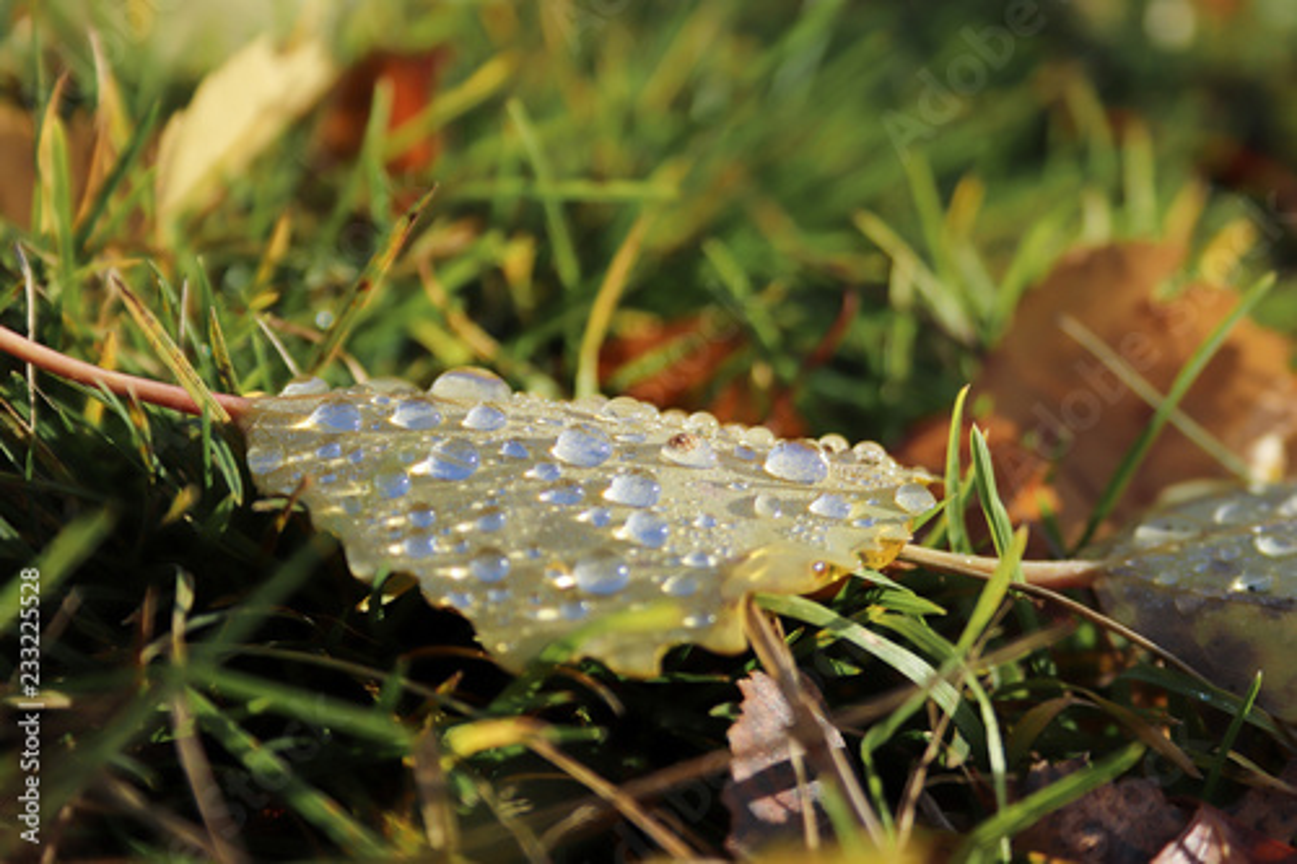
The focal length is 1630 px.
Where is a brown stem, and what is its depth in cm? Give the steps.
Pixel: (989, 564)
Edge pixels: (898, 556), (1095, 577)
Apparent span = √((1095 - 898)² + (577 - 556)²) = 198 px
Physical span ≈ 1.4 cm
Distance = focal length × physical span / apparent span = 1630 × 1.4 / 198 = 11.5 cm
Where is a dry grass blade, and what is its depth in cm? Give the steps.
Pixel: (810, 725)
Edge pixels: (745, 603), (875, 844)
Apparent span = √((875 - 745)² + (844 - 603)²) = 274 px
Physical span ≈ 1.6 cm
Distance = focal length × physical span / apparent span = 1630 × 1.6 / 274 = 9.5 cm
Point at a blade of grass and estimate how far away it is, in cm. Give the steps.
Pixel: (1168, 408)
Edge pixels: (1075, 548), (1272, 273)
Apparent span = √((1272 - 1075)² + (548 - 273)²) = 338 px
Physical span ≈ 2.7 cm
Distance = focal length × physical span / apparent span = 1630 × 2.7 / 338 = 13.0 cm
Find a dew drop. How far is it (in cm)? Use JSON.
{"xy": [470, 385], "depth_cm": 11.8}
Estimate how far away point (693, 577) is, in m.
0.10
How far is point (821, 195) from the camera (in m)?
0.19
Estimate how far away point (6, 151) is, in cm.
15.0
